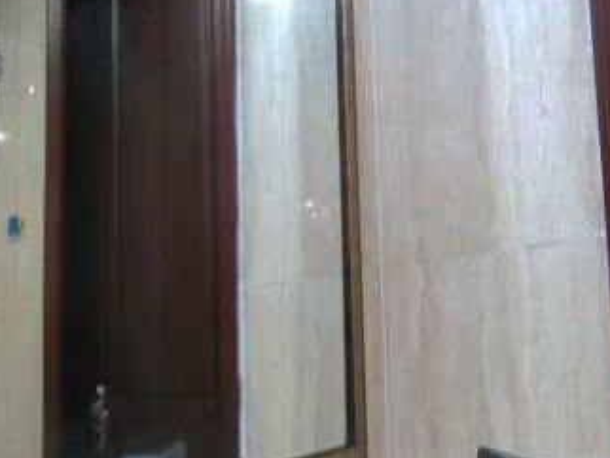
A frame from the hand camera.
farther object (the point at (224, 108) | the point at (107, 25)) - The point at (107, 25).
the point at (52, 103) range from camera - 1.69 m.
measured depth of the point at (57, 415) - 1.60 m.
